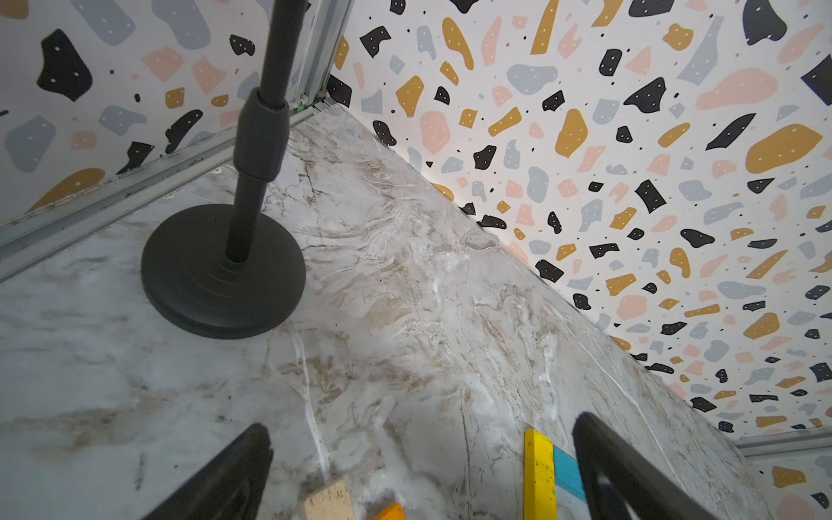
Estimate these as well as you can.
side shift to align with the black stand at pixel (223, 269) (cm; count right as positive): -14.3
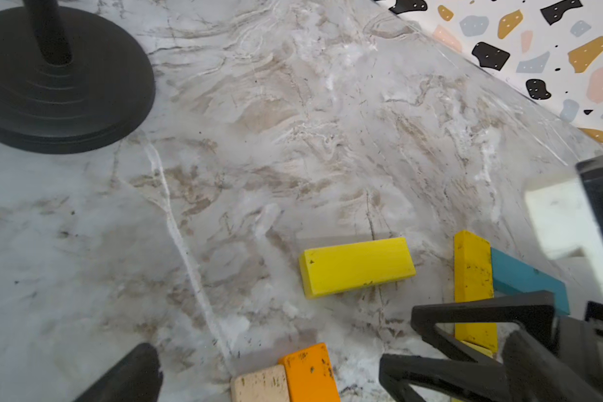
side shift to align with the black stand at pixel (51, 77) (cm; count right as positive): -17.4
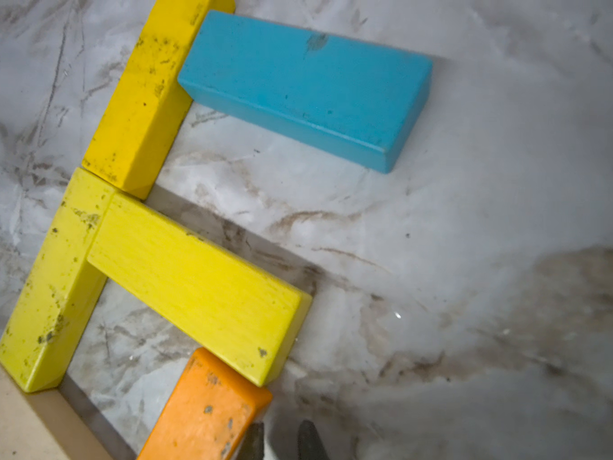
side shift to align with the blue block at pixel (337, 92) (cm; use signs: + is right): 1.6
